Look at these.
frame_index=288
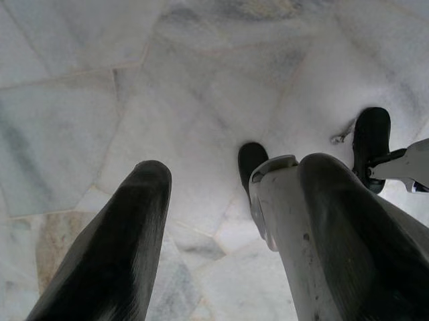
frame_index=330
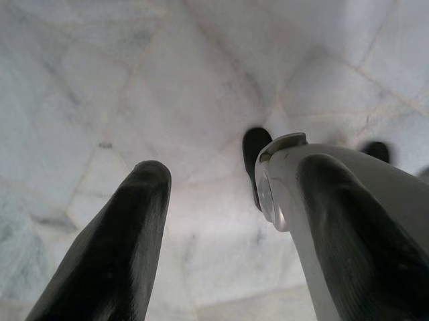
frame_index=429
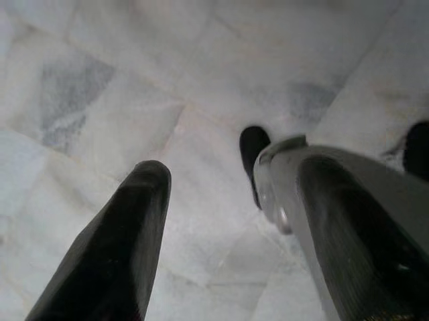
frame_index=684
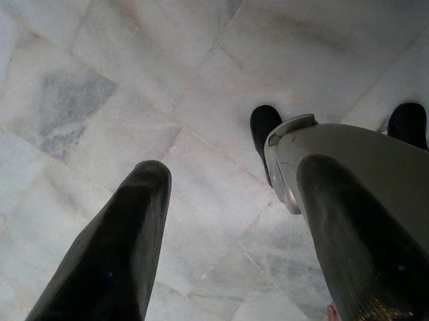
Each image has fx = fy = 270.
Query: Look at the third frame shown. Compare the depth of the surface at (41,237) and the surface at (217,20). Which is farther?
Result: The surface at (41,237)
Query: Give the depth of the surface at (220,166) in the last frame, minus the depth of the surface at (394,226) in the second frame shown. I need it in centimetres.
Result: 56.6 centimeters
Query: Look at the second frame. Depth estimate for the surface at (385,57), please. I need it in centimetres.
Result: Roughly 56.6 centimeters
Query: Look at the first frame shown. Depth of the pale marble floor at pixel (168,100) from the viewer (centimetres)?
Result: Roughly 60.9 centimeters
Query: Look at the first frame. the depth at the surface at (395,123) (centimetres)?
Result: Roughly 59.0 centimeters
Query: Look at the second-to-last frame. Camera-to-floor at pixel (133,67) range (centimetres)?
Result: Roughly 60.2 centimeters
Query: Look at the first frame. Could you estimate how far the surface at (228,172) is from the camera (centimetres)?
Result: Roughly 62.7 centimeters
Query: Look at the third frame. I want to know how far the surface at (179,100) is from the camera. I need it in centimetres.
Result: Roughly 60.5 centimeters
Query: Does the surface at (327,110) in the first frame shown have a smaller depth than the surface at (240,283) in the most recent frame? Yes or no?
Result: Yes
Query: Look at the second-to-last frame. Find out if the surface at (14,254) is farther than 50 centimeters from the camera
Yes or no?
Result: Yes
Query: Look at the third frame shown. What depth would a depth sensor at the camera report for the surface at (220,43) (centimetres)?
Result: Roughly 57.8 centimeters
